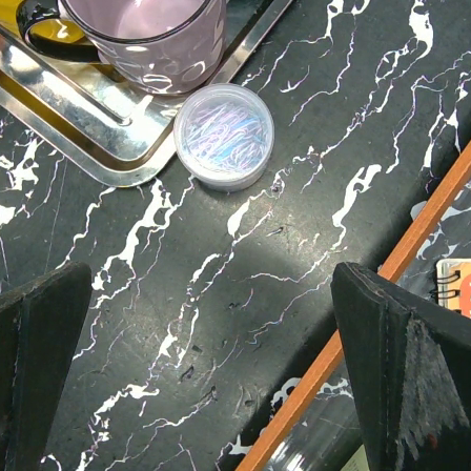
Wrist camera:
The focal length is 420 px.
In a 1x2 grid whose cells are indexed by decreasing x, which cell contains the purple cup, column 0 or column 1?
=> column 1
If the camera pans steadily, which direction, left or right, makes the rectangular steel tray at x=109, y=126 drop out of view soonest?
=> right
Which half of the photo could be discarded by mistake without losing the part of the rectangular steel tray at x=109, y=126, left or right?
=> right
